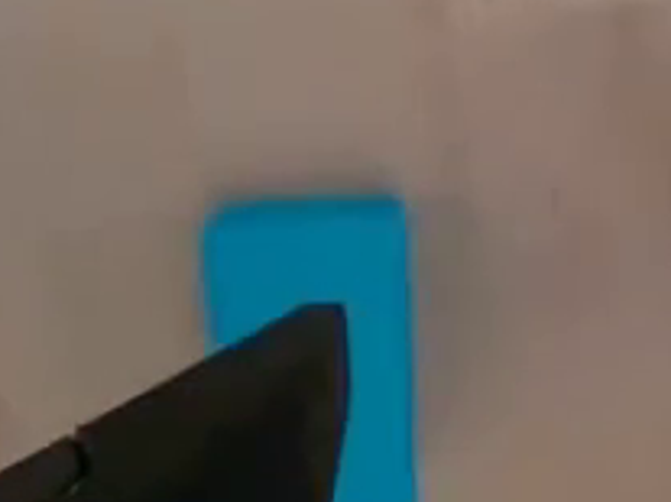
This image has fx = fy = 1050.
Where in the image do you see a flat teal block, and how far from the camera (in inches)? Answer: (377, 354), 7.6 in
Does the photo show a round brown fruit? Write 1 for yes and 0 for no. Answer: 0
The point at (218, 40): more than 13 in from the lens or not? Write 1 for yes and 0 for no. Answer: 0
